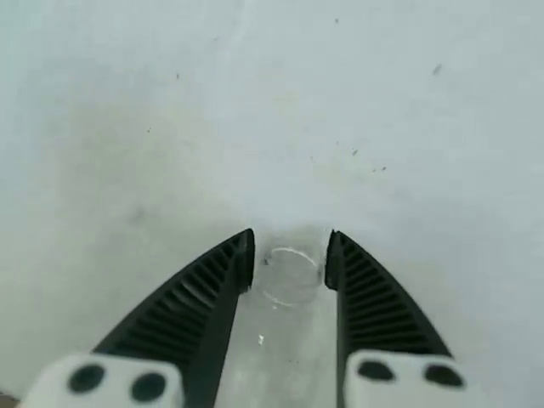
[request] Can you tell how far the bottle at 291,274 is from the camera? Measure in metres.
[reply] 0.136 m
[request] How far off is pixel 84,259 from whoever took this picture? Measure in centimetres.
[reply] 14.1 cm
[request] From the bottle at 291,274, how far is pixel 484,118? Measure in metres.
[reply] 0.078 m
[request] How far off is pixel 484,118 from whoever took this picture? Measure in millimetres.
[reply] 110 mm
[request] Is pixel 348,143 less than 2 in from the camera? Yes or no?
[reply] No
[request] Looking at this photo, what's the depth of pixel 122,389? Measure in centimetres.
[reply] 7.0 cm
